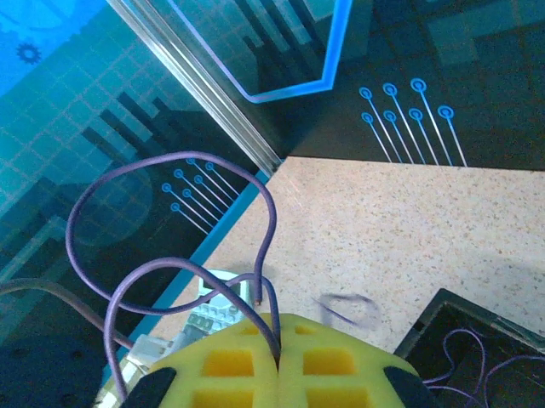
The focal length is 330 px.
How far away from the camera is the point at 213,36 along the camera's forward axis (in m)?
0.524

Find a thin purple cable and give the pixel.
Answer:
[171,157]

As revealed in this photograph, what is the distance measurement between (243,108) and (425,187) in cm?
39.0

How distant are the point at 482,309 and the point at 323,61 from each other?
0.332 m

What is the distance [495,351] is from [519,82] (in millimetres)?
228

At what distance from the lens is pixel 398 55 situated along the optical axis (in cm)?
34.6

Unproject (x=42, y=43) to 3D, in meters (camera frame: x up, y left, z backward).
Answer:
(0.254, 0.359, -0.511)

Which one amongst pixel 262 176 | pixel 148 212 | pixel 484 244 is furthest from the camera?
pixel 262 176

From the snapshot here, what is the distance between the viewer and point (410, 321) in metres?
0.330

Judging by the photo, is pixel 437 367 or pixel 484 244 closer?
pixel 437 367

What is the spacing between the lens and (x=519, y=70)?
28.2cm

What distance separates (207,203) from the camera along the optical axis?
708mm

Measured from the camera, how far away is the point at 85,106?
0.556 meters

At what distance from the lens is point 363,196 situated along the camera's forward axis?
487mm

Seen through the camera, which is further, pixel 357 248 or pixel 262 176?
pixel 262 176

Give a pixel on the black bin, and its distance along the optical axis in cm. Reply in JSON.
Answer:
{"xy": [443, 319], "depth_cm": 24.6}

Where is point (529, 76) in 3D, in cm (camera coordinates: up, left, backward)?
(11.2, -21.8, -28.2)

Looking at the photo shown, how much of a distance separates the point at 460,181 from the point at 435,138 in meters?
0.059

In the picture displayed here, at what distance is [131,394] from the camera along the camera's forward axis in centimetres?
5.6
